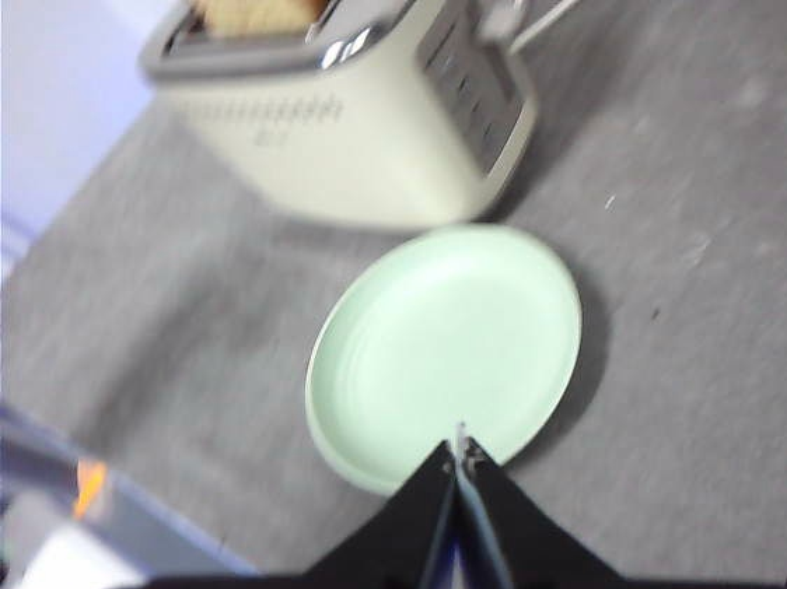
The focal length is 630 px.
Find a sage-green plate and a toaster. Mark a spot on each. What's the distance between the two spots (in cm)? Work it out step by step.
Sage-green plate: pixel (458, 329), depth ≈ 44.2 cm
Toaster: pixel (387, 118), depth ≈ 38.6 cm
Difference in the image plane ≈ 13.6 cm
Depth difference = 44.2 - 38.6 = 5.6 cm
Straight-line distance = sqrt(difference in the image plane^2 + depth difference^2) = sqrt(13.6^2 + 5.6^2) = 14.7 cm
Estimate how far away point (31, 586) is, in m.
0.497
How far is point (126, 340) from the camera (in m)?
0.606
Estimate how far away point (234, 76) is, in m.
0.409
